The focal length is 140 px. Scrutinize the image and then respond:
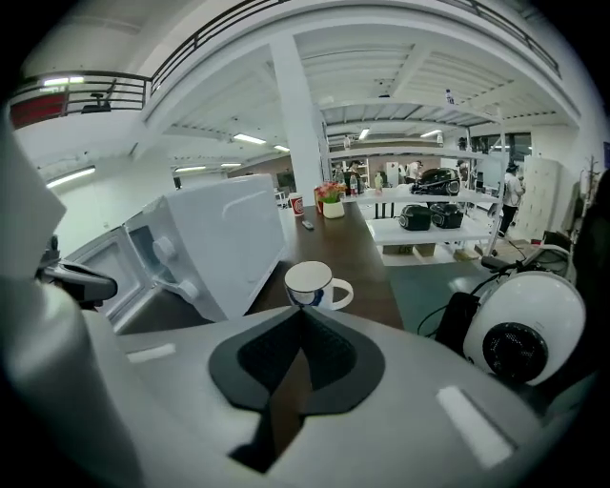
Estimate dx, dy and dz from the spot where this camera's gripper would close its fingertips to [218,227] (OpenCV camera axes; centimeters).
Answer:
(-12.4, -7.4, 9.4)

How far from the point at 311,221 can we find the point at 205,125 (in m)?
3.339

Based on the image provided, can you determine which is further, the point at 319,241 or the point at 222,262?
the point at 319,241

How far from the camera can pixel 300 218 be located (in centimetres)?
82.3

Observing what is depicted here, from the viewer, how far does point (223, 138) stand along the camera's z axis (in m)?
2.848

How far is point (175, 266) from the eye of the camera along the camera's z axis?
172 millimetres

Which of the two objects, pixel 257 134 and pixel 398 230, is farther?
pixel 257 134

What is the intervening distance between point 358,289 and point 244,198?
294 mm

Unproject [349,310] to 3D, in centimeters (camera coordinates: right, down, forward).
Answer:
(8.0, 12.4, 23.8)

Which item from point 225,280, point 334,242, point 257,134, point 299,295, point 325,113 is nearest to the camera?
point 299,295

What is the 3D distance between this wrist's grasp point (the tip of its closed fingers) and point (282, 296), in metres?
0.212

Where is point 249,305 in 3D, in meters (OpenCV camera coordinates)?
(-0.111, 0.130, 0.265)

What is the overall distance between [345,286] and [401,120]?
6.493 feet

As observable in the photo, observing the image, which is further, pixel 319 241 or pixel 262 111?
pixel 262 111

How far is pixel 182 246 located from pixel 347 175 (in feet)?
4.237

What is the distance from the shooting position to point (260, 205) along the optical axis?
32.1cm

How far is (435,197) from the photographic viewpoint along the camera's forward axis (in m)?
0.961

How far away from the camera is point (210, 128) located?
7.584ft

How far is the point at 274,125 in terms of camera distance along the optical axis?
3114mm

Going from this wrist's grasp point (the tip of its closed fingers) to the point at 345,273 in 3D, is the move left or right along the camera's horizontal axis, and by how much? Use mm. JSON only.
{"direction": "right", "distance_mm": 106}

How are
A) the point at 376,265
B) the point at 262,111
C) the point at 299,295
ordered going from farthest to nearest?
1. the point at 262,111
2. the point at 376,265
3. the point at 299,295

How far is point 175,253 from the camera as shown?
0.154 metres

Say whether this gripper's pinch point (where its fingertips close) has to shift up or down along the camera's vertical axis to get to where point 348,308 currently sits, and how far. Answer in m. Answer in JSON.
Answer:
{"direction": "down", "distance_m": 0.070}

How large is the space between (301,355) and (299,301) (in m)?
0.087

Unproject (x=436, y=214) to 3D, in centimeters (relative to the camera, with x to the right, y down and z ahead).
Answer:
(141.0, -27.8, 122.1)

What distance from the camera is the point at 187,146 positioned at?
8.830 ft

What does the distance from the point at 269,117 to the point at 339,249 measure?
3.671m
